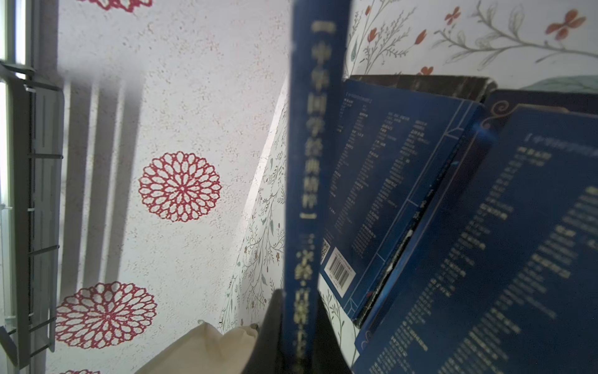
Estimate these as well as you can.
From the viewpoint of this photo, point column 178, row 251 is 55 centimetres away.
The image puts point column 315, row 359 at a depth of 6 centimetres.
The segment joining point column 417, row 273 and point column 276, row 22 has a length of 50 centimetres.
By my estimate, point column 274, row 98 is 50 centimetres from the camera.
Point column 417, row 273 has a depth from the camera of 13 centimetres.
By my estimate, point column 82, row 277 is 48 centimetres from the camera.
